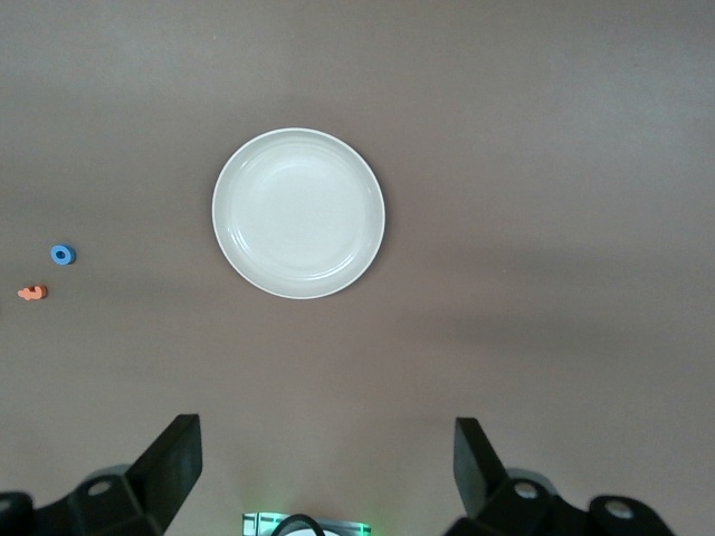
> Is the surface at 428,26 at a shallower depth than the surface at 530,361?
Yes
> Tell me the distance from the camera to the beige plate near 297,213.
51.7 cm
> So how far away from us is the surface at 524,274 in this picture?
53.9 cm
